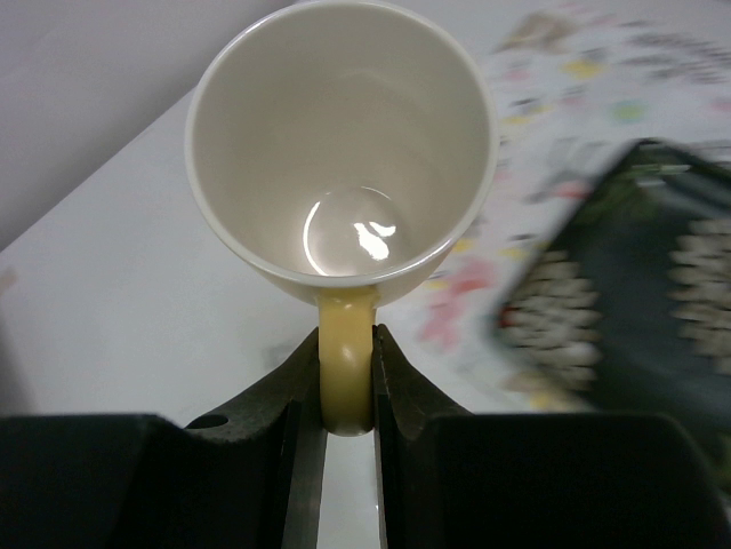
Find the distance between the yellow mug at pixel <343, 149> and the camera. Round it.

Roughly 17 cm from the viewpoint.

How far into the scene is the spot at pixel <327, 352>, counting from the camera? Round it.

Roughly 12 cm from the viewpoint.

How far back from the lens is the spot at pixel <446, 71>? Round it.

The spot at pixel <446, 71> sits about 13 cm away.

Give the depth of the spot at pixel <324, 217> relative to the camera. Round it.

It's roughly 18 cm from the lens.

